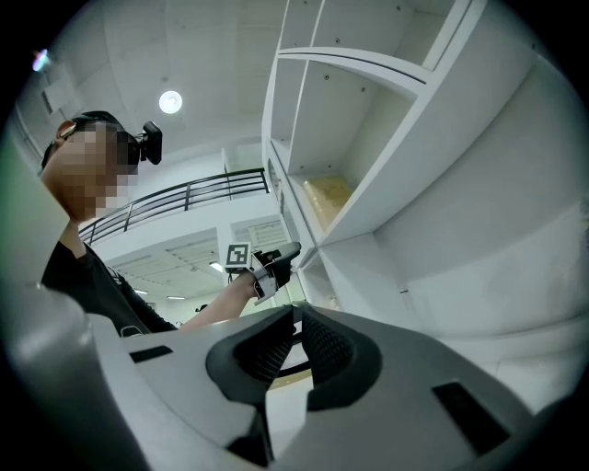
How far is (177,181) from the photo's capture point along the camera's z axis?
2746 millimetres

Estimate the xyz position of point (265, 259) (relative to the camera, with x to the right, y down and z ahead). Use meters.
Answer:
(-0.077, 0.059, 0.335)

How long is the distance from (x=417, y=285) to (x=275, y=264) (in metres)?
0.451

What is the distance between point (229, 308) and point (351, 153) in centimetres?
65.8

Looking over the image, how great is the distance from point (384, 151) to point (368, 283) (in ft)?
1.243

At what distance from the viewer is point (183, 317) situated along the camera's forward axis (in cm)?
406.8

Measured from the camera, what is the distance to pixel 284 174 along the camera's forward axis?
1.794 feet

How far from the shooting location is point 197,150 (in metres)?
2.955

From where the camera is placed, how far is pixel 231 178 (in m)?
2.751

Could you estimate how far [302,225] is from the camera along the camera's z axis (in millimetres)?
463

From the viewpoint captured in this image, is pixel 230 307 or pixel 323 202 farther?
pixel 323 202

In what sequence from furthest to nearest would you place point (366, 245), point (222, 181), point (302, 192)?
point (222, 181), point (302, 192), point (366, 245)

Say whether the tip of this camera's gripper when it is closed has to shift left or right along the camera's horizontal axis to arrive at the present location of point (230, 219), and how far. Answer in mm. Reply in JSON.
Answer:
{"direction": "left", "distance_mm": 1034}

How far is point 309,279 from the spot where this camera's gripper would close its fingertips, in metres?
0.567

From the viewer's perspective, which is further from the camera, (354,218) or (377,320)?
(377,320)

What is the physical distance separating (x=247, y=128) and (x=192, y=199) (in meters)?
2.365

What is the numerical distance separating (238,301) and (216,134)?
14.074ft

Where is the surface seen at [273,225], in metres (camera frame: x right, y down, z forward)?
(-0.477, -0.212, 2.869)

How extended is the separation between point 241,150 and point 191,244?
2.887 metres

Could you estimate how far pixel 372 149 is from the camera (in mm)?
393

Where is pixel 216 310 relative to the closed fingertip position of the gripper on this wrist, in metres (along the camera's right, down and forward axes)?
(-0.175, 0.117, 0.163)

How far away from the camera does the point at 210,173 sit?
3013 millimetres

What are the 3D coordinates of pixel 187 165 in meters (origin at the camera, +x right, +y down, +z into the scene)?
(-3.000, -1.949, 2.984)

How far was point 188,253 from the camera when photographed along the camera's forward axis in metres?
2.823

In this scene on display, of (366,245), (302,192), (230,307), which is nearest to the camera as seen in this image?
(230,307)

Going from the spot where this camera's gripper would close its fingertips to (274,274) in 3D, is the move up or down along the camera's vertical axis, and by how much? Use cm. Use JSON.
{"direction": "down", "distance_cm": 5.2}
